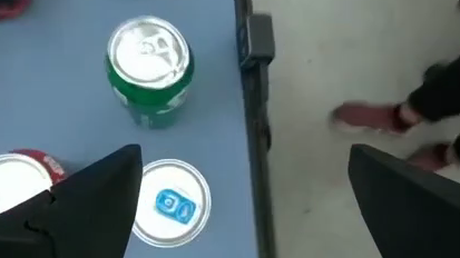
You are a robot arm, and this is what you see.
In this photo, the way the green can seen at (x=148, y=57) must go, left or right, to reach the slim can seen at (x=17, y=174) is left.
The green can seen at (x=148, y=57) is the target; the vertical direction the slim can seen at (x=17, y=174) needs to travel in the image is up.
